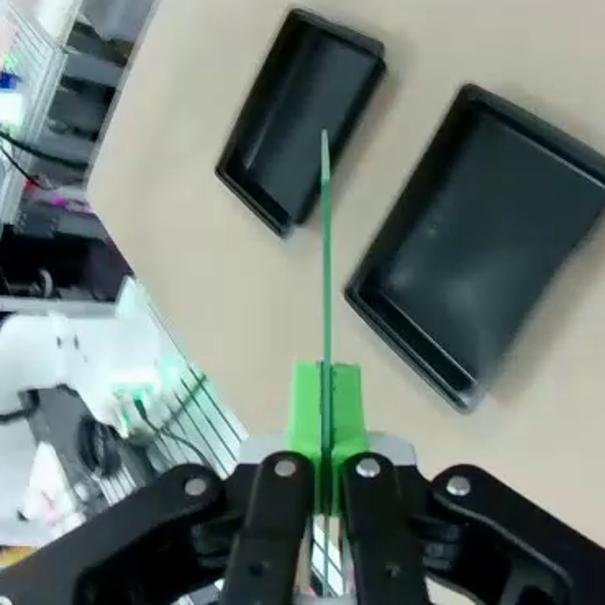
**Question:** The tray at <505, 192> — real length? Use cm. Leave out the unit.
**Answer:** 18.9

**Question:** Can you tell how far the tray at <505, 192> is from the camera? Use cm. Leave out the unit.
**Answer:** 40.4

